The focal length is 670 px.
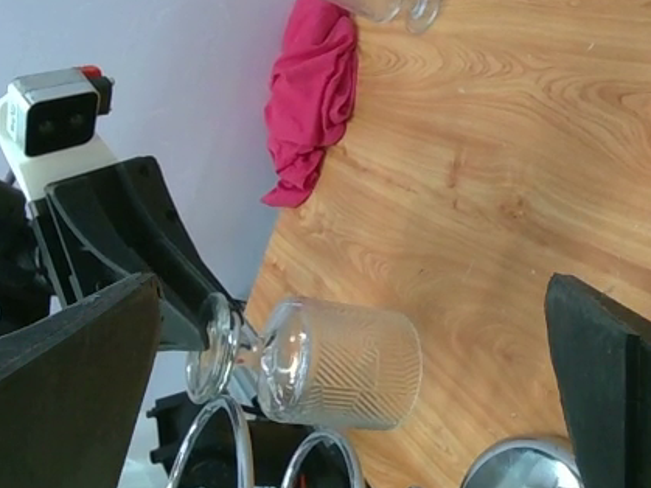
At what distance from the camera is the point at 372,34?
77.9cm

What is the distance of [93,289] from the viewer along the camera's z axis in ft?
1.218

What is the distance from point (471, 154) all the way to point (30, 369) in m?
0.514

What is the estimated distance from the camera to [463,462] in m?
0.508

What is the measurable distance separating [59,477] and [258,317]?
77.2 centimetres

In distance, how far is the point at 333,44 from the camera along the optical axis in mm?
793

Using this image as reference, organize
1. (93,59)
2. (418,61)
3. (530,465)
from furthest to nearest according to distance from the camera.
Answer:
1. (93,59)
2. (418,61)
3. (530,465)

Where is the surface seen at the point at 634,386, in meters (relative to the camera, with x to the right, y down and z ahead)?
(0.046, 0.021, 0.096)

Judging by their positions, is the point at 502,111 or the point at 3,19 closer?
the point at 502,111

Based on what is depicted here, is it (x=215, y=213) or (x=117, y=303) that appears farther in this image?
(x=215, y=213)

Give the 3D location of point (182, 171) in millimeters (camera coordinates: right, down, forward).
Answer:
(-184, -95, 882)

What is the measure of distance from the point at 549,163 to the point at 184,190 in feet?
1.749

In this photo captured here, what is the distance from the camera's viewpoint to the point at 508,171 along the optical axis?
53.1cm

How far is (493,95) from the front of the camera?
565mm

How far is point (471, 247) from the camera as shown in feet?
1.803

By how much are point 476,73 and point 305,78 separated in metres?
0.267

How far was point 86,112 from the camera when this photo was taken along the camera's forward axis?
0.386 metres

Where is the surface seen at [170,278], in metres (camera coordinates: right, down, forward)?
(-0.082, 0.018, 0.368)

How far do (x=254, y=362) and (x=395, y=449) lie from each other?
26.9 cm

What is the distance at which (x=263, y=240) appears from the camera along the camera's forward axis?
960 mm

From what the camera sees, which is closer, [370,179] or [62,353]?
[62,353]

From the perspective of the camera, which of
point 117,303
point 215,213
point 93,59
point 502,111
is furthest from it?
point 215,213

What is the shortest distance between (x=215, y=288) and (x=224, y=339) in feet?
0.104
